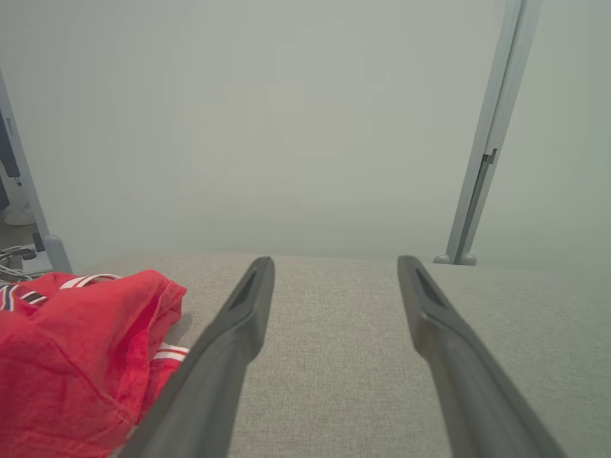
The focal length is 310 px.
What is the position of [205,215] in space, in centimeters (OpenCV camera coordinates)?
(-23.3, -2.9, 76.7)

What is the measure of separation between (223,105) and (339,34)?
0.873ft

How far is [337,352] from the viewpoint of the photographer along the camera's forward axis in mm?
278

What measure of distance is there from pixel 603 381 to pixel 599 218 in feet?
2.181

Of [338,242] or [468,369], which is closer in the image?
[468,369]

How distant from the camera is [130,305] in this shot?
0.746 feet

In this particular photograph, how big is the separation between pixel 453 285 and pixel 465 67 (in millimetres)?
461

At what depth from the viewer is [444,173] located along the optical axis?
0.677m

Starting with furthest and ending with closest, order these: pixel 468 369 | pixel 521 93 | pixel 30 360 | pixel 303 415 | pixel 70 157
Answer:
pixel 70 157 > pixel 521 93 > pixel 303 415 > pixel 30 360 > pixel 468 369

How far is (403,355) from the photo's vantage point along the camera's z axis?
0.887 ft

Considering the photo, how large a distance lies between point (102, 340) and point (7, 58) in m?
0.775

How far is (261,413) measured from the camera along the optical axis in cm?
22.5

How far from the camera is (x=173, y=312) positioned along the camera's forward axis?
294mm

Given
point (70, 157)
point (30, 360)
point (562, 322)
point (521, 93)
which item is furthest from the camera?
point (70, 157)

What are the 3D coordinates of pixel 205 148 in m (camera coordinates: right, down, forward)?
(-0.212, -0.172, 0.704)

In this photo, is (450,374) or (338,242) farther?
(338,242)

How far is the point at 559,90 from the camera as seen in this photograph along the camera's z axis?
1.929 feet

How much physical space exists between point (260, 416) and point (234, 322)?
187 mm

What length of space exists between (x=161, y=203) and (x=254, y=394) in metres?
0.626

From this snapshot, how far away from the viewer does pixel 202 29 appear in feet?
2.017

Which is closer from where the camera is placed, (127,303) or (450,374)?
(450,374)

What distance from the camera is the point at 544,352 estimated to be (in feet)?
0.883

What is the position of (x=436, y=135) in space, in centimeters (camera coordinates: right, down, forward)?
(27.9, -20.0, 64.8)
